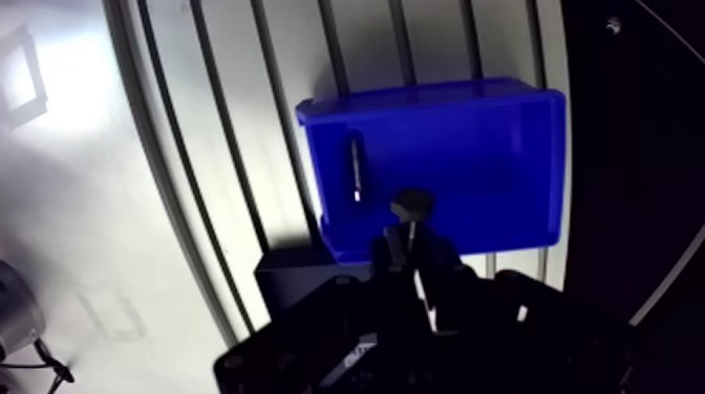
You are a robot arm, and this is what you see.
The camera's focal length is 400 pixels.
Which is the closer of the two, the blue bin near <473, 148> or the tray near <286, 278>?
The blue bin.
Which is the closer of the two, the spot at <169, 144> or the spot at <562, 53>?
The spot at <562, 53>.
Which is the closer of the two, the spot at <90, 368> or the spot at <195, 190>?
The spot at <195, 190>.
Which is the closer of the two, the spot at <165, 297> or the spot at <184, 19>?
The spot at <184, 19>.
